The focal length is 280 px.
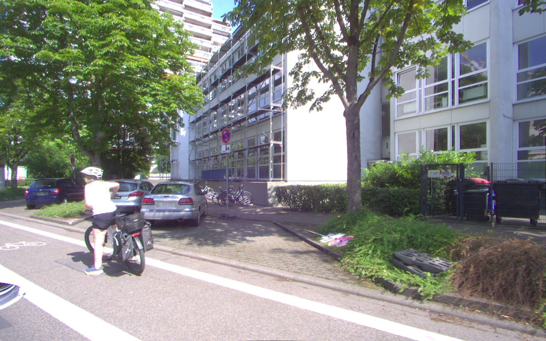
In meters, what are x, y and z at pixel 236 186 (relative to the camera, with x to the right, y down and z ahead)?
(-2.46, 0.69, 18.77)

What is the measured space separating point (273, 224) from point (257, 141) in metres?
9.52

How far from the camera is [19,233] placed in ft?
25.7

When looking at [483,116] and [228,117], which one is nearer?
[483,116]

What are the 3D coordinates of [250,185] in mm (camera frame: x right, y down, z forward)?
(-1421, 547, 17017)

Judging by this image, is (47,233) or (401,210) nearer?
(47,233)

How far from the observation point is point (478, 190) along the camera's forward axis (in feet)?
33.9

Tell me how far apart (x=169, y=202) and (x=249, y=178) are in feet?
38.5

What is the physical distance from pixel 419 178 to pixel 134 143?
19.5 metres

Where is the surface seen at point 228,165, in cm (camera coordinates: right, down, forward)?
(-336, -76, 2091)

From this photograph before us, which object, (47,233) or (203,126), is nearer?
(47,233)

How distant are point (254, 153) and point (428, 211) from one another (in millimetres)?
12930

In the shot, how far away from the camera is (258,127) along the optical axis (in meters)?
16.7

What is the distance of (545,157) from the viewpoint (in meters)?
15.0

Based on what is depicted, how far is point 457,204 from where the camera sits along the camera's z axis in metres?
10.8

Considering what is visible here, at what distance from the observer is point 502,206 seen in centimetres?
872

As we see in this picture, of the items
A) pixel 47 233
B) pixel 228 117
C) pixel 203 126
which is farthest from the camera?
pixel 203 126

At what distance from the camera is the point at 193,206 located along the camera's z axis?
336 inches

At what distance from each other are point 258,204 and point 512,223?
1093cm

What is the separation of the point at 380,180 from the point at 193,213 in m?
7.55

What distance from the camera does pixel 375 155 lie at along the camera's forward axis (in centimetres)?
1927

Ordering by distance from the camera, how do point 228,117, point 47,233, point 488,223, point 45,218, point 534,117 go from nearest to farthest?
point 47,233
point 488,223
point 45,218
point 534,117
point 228,117

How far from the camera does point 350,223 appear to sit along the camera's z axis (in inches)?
264
